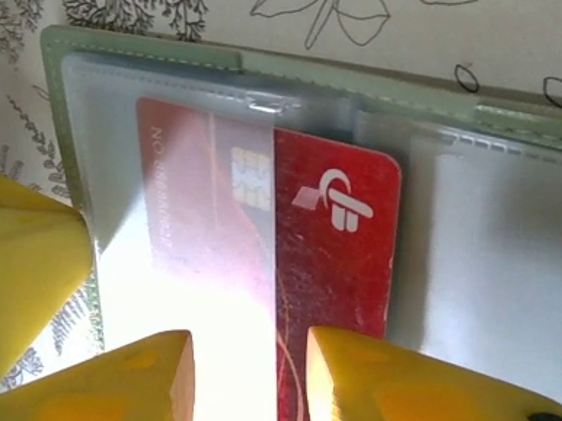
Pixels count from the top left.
Suppose you stand behind the camera facing the same way. Which shoulder, left or right, is the card holder at (x=552, y=262) farther from? left
Moving the card holder at (x=552, y=262) away from the photo's centre by pulling: which side is the puller on, right or left? right
